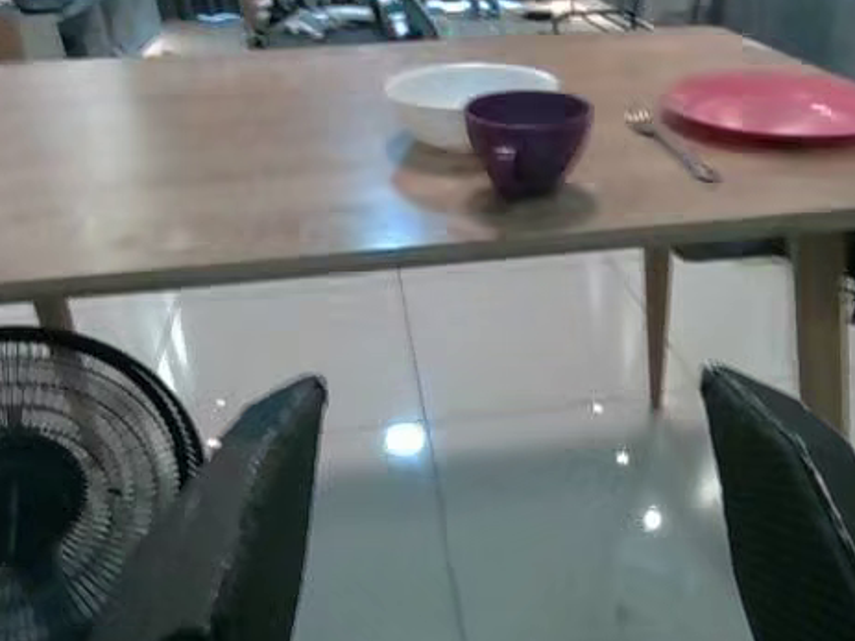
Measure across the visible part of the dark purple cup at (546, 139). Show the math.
True span ~ 7.4 cm
Edge pixels: (478, 151), (587, 132)
Span in pixels = sqrt((587 - 478)**2 + (151 - 132)**2) = 111 px
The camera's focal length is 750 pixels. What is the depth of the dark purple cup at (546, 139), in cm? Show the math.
Distance = focal length * true span / span in pixels = 750 * 7.4 / 111 = 50.0 cm
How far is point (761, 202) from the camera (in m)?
0.53
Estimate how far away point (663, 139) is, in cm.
64.3
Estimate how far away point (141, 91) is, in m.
0.85
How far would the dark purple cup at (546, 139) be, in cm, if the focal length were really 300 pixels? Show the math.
Distance = focal length * true span / span in pixels = 300 * 7.4 / 111 = 20.0 cm
